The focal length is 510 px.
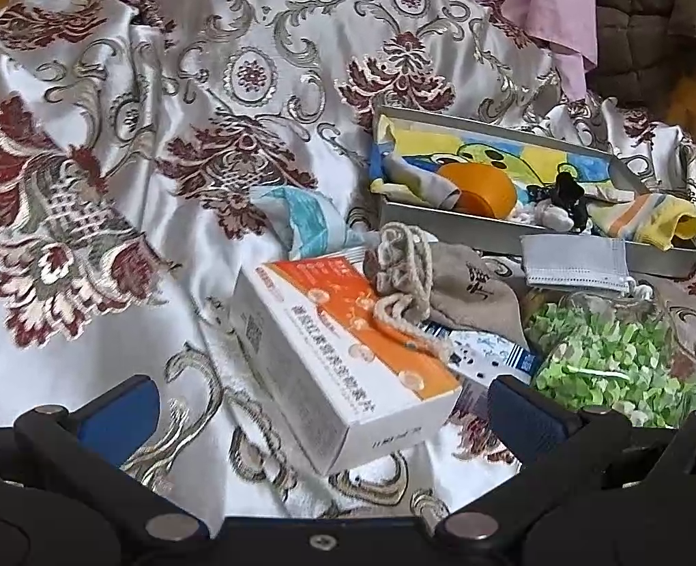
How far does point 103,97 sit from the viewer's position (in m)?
0.35

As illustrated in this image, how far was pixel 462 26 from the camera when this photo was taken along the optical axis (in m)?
0.67

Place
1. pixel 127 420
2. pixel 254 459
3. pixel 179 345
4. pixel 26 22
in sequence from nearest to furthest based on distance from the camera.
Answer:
pixel 127 420
pixel 254 459
pixel 179 345
pixel 26 22

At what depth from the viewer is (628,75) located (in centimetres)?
76.2

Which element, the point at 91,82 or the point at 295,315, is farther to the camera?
the point at 91,82

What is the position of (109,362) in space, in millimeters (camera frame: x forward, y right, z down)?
(221, -112, 39)

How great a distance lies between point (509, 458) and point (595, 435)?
0.22 metres

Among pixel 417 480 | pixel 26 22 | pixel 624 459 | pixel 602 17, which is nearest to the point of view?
pixel 624 459

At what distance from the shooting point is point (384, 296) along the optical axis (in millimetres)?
317

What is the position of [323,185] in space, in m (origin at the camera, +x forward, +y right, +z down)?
(0.489, -0.023, -0.094)

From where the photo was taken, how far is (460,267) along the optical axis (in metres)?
0.33

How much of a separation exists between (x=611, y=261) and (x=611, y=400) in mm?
120

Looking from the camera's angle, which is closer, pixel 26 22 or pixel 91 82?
pixel 91 82

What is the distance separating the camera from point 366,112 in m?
0.63

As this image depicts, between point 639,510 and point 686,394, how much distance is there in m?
0.30

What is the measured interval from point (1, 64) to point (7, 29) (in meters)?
0.18

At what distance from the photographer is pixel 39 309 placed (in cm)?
22.1

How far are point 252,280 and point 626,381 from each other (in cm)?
24.7

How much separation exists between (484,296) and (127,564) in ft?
1.04

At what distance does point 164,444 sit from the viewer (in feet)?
0.67

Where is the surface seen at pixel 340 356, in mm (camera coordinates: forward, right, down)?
(261, -4, 38)

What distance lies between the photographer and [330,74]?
2.005 feet

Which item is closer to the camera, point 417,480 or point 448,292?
point 417,480
